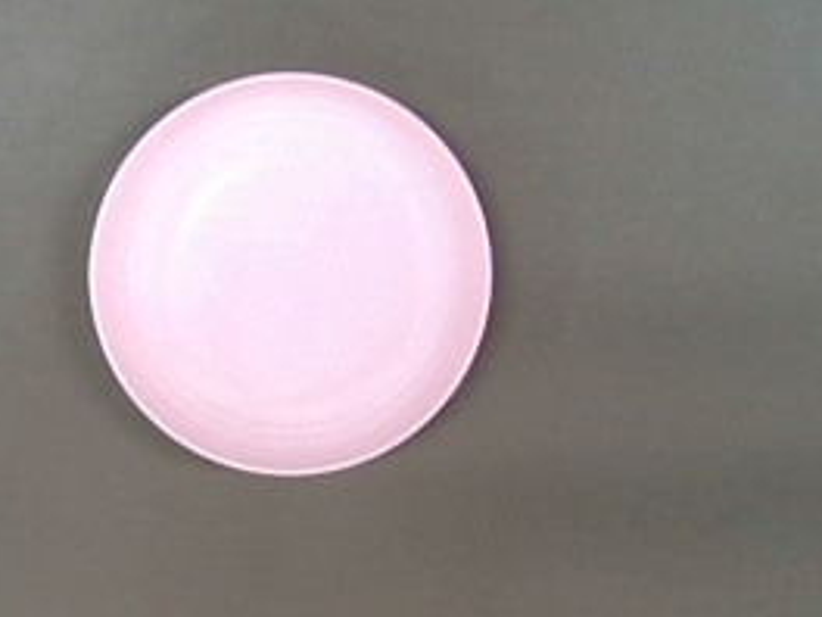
The pink plate has a width of 19.6 cm.
The camera is separated from the pink plate by 60.9 cm.
